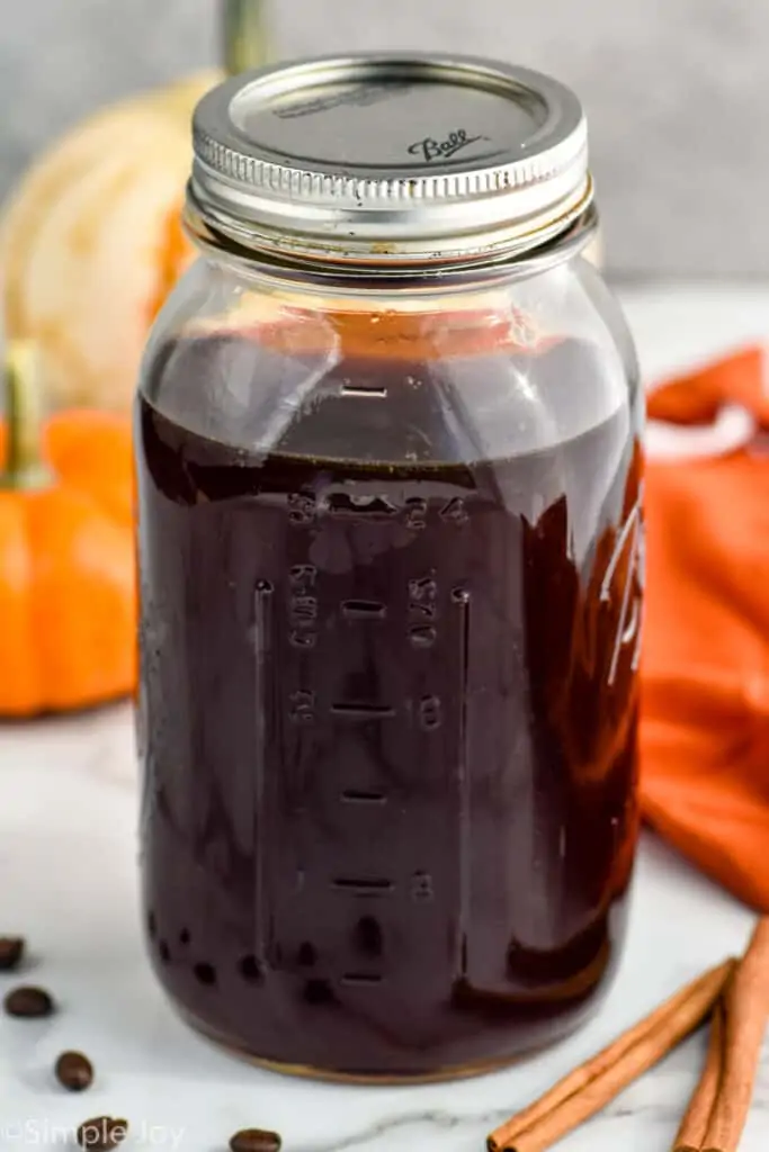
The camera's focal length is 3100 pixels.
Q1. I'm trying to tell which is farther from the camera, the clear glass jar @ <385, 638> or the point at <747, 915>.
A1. point at <747, 915>

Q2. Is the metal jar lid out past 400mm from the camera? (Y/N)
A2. Y

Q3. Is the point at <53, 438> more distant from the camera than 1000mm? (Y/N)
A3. N

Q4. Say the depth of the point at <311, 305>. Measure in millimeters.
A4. 561

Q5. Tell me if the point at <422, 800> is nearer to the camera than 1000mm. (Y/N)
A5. Y

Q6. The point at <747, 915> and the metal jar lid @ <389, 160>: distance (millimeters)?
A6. 198

